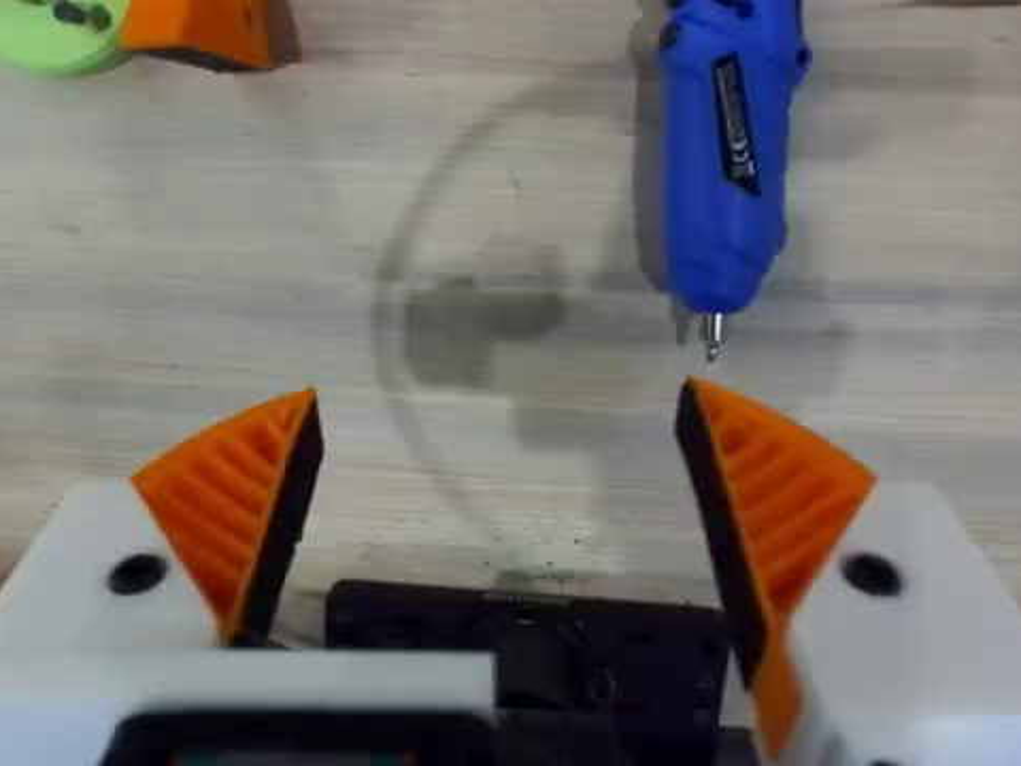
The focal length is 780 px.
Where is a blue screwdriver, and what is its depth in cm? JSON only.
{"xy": [734, 45], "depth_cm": 28.1}
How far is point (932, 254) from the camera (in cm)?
33.5
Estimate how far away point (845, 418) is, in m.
0.357
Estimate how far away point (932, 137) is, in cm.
32.3
